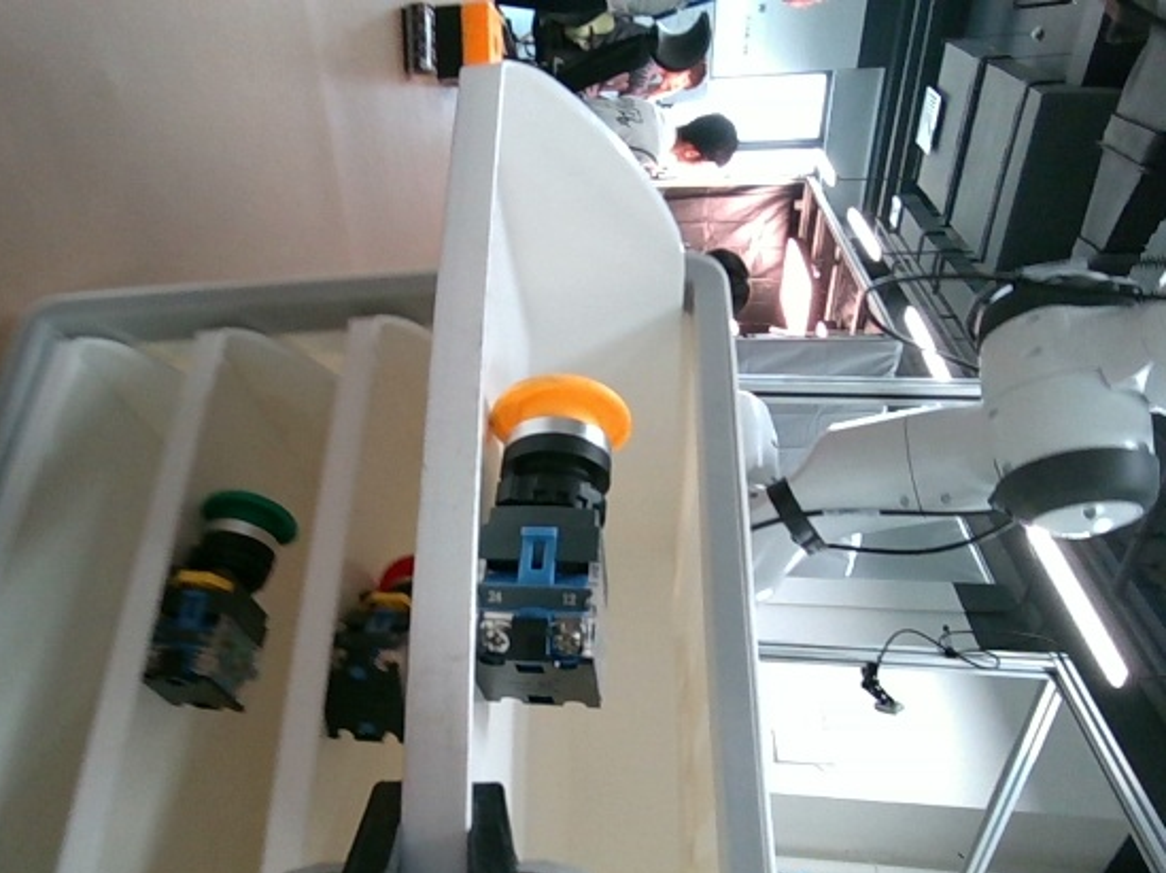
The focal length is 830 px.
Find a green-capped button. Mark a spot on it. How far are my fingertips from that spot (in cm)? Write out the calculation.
Where the fingertips would meet: at (441, 830), depth: about 16.4 cm
Green-capped button: at (226, 606), depth: about 29.1 cm
Forward = object depth - fingertip depth = 29.1 - 16.4 = 12.7 cm
Right of the fingertips: about -8.4 cm
Down from the fingertips: about -3.1 cm
Total distance = sqrt(forward^2 + right^2 + down^2) = sqrt(12.7^2 + (-8.4)^2 + (-3.1)^2) = 15.5 cm
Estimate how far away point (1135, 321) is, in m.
0.568
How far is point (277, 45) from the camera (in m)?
0.561
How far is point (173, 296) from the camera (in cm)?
33.5
